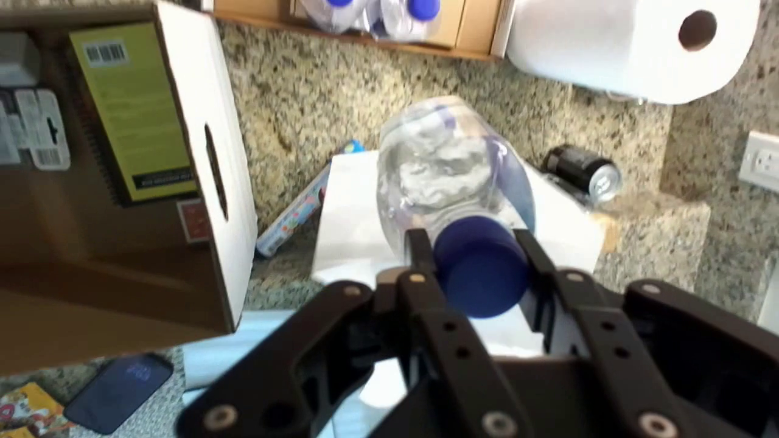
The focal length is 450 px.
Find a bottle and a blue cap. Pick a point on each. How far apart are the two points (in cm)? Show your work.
Bottle: pixel (453, 189), depth ≈ 18.8 cm
Blue cap: pixel (479, 256), depth ≈ 14.3 cm
Gap across the image ≈ 2.5 cm
Depth gap = 18.8 - 14.3 = 4.5 cm
Distance = √(gap across the image² + depth gap²) = √(2.5² + 4.5²) = 5.1 cm
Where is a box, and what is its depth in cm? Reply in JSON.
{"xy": [114, 291], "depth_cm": 58.5}
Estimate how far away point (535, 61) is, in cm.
61.6
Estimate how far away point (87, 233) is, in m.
0.645
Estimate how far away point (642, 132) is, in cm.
78.6
